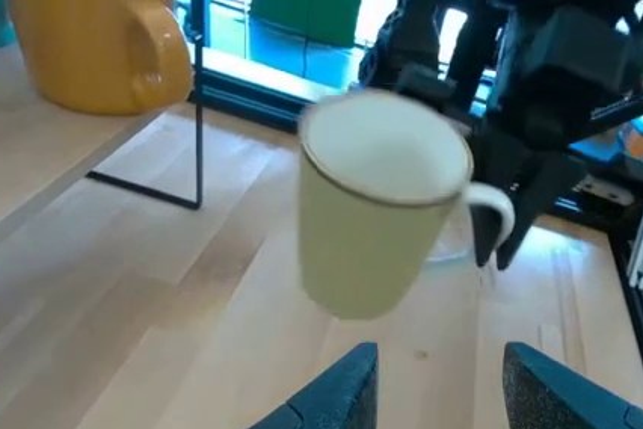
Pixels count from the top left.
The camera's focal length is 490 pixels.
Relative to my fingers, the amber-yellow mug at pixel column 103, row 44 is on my left.
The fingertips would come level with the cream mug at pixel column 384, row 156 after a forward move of 0.13 meters.
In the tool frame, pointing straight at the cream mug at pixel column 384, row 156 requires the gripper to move up.
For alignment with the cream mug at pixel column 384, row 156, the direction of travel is left.
